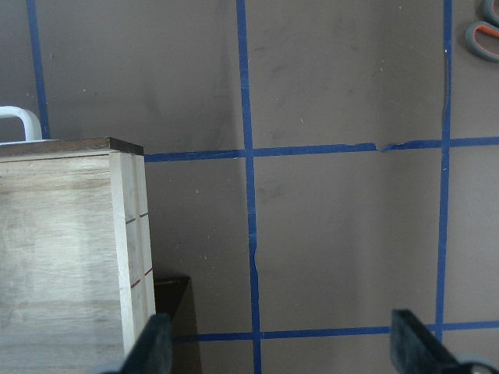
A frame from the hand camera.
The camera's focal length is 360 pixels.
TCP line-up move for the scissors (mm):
right by 241, up by 192
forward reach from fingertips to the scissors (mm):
271
